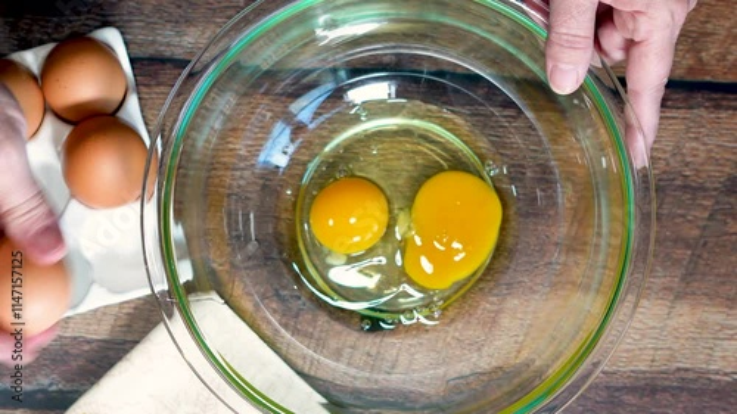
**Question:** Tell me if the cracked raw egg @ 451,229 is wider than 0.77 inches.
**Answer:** yep

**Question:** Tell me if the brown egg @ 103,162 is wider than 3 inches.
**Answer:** nope

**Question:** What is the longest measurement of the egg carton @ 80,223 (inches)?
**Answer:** 5.2 inches

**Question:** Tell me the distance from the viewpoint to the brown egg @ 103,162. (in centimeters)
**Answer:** 62.7 centimeters

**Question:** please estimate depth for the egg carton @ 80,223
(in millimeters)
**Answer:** 650 millimeters

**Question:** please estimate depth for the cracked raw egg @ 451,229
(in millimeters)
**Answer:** 636 millimeters

